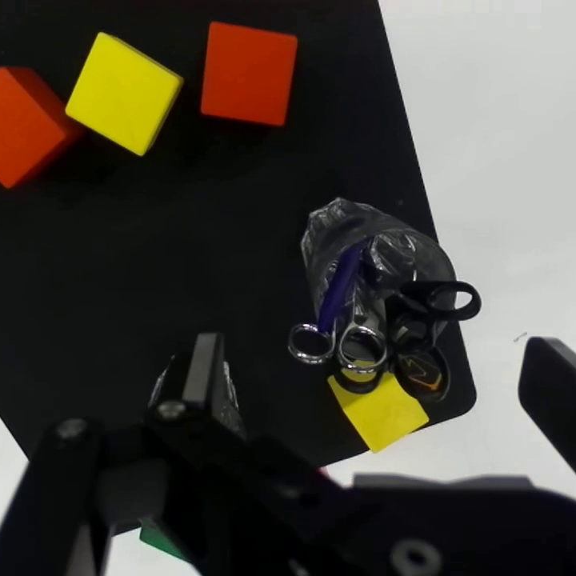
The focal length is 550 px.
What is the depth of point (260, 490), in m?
0.09
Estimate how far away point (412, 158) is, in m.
0.39
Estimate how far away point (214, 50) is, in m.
0.31
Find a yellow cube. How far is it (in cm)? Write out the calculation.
Position in the image: (387, 417)
Edge pixels: (348, 419), (399, 385)
Apparent size = √((399 - 348)² + (419 - 385)²) = 61 px
True size ≈ 4.5 cm
Depth = focal length · true size / apparent size = 550 · 4.5 / 61 = 40.6 cm
